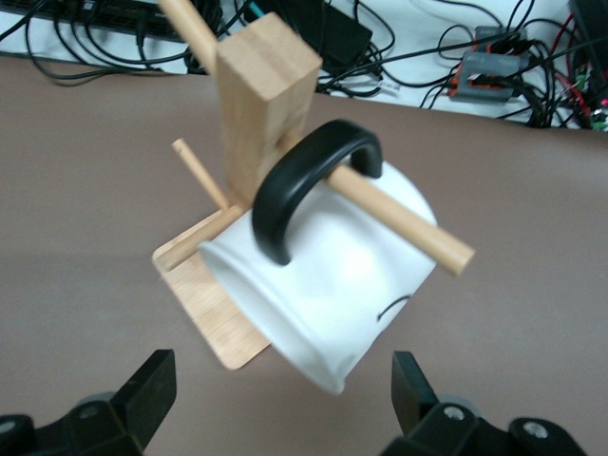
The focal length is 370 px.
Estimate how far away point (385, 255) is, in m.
0.15
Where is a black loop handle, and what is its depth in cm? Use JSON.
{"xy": [336, 140], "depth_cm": 12.8}
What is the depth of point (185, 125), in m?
0.48
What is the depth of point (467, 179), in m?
0.53
